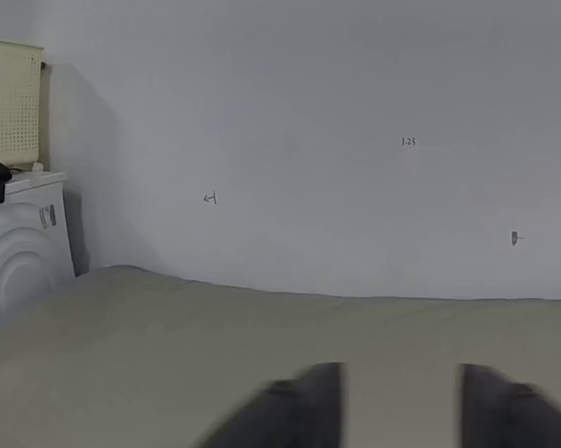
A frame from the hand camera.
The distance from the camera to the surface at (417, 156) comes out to 1097 mm.
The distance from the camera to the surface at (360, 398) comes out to 700 mm.
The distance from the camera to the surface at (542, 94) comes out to 932 mm.
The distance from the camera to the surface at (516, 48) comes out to 928 mm.
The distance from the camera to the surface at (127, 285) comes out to 1278 mm.
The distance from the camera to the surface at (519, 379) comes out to 663 mm.
